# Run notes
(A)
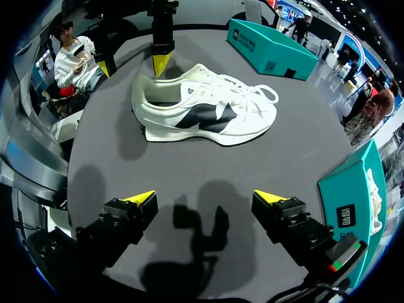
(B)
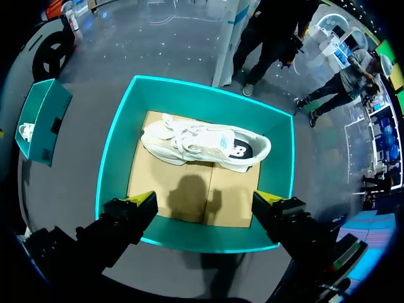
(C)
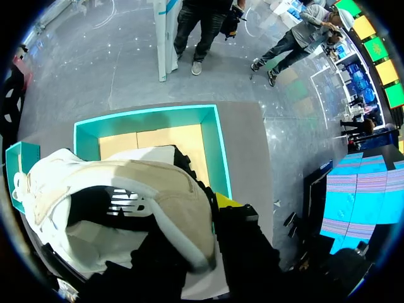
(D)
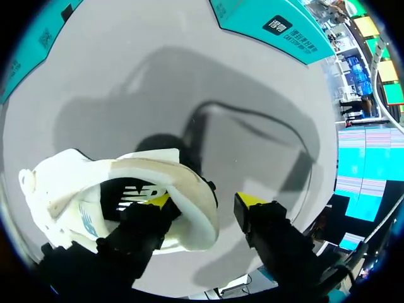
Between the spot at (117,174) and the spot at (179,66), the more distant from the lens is the spot at (179,66).
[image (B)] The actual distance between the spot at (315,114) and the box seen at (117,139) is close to 221.6 cm.
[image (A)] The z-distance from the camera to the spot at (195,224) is 19.4 cm.
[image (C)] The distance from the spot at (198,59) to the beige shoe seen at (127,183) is 150.8 cm.
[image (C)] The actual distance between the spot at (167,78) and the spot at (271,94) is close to 140.1 cm.
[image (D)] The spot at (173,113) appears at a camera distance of 17.2 cm.
